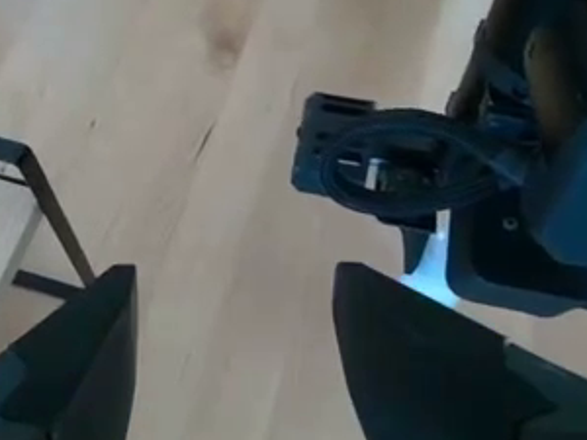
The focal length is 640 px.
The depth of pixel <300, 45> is 51.0 cm.
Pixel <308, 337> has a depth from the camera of 41.3 cm.
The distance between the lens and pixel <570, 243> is 18.3 cm.
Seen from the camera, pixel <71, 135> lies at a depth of 46.5 cm.
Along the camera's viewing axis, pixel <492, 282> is 23.9 cm out.
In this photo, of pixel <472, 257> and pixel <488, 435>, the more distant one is pixel <472, 257>.
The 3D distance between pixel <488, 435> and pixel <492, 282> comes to 17.4 cm.
